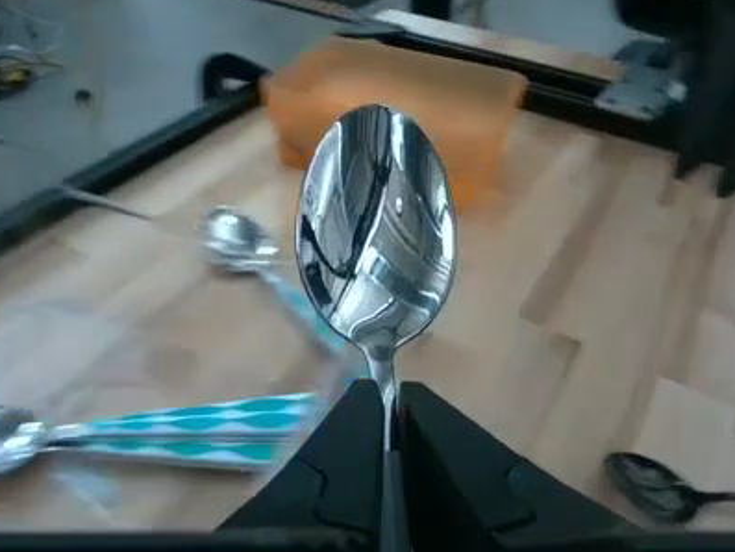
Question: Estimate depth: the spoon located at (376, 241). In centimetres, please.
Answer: Approximately 12.1 centimetres.

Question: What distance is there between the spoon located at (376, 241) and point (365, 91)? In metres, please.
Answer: Best guess: 0.465 metres.

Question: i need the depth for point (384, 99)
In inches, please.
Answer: I'd say 21.9 inches.

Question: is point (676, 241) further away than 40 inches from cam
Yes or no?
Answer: no

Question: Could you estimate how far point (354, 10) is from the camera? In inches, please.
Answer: Around 133.7 inches.

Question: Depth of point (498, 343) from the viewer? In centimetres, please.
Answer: Roughly 36.8 centimetres from the viewpoint.

